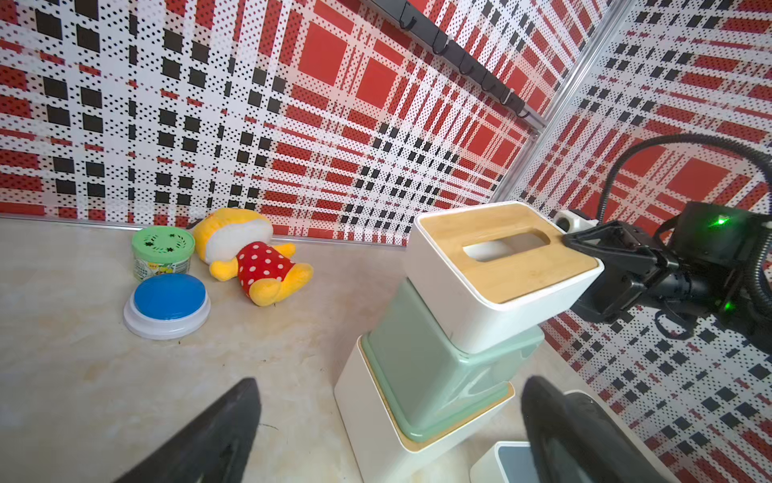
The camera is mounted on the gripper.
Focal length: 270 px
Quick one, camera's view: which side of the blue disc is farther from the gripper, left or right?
left
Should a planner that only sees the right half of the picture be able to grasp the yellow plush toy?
no
